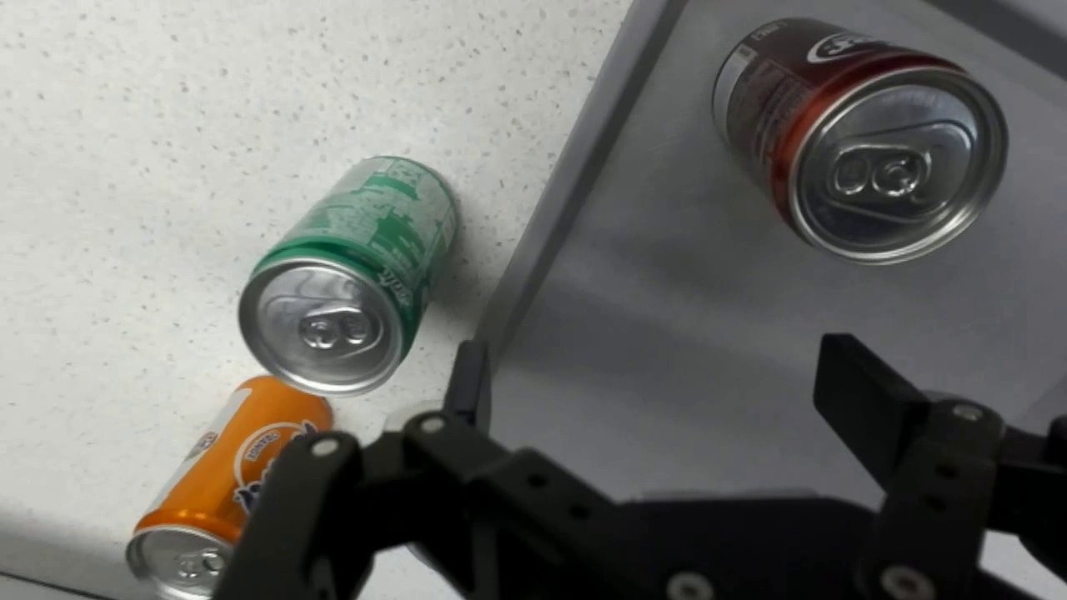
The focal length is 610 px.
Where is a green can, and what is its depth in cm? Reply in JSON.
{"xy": [335, 298], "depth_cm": 19.2}
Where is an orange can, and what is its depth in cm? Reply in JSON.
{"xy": [187, 532], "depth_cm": 25.3}
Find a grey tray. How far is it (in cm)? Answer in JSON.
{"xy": [664, 307], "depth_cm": 30.5}
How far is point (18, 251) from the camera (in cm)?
30.8
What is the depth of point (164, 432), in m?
0.366
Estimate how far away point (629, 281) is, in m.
0.298
